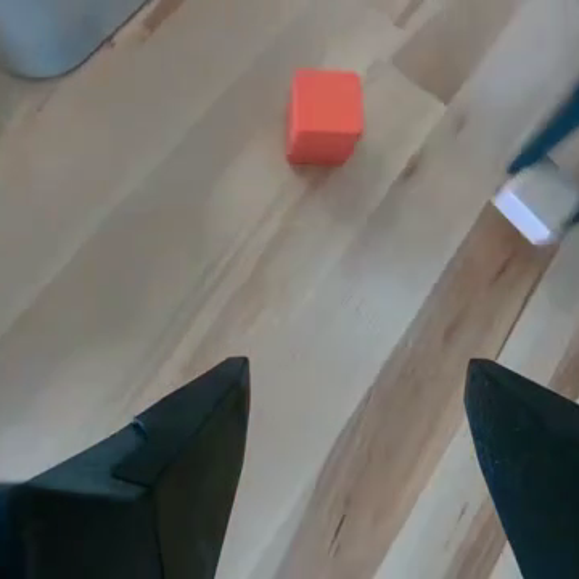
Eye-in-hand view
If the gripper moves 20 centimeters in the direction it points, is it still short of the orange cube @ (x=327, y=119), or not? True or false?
False
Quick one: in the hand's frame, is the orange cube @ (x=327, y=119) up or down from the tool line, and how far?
5.0 centimeters up
